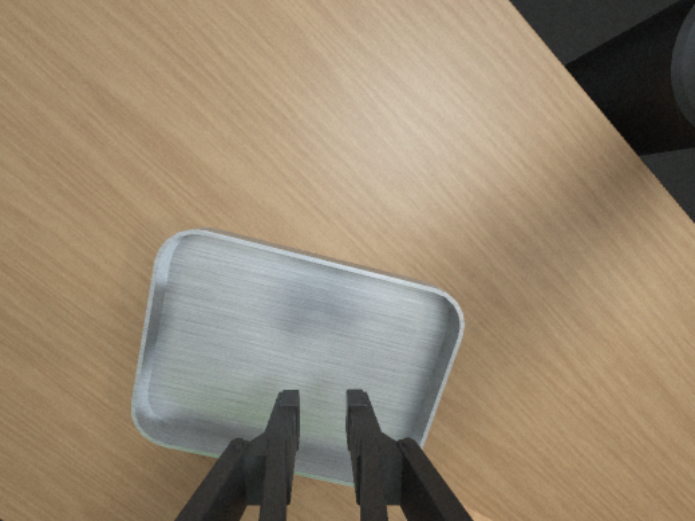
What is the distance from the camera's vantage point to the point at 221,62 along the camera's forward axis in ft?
0.627

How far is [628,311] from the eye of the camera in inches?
9.59

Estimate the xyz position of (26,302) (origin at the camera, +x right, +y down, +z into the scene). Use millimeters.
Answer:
(-216, 28, 201)

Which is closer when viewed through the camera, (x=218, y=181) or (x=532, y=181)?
(x=218, y=181)

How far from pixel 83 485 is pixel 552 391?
353mm

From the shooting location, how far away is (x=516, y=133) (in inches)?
8.49

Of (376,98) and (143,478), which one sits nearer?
(376,98)

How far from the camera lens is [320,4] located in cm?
19.2

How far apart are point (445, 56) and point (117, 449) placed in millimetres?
344

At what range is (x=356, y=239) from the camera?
21.6cm

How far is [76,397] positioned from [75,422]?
0.067 ft

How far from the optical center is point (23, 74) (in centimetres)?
18.0

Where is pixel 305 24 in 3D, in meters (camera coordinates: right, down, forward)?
(-0.026, -0.136, 0.193)

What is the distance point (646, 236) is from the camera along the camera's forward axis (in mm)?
235

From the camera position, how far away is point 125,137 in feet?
0.629

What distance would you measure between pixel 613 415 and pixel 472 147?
0.730 feet
